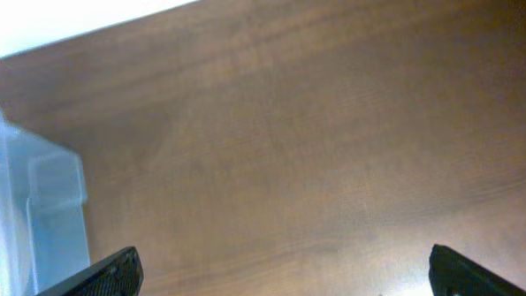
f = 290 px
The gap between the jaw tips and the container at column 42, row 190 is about 17.3 in.
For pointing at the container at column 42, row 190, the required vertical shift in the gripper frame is down.
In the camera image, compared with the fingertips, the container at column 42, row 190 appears higher.
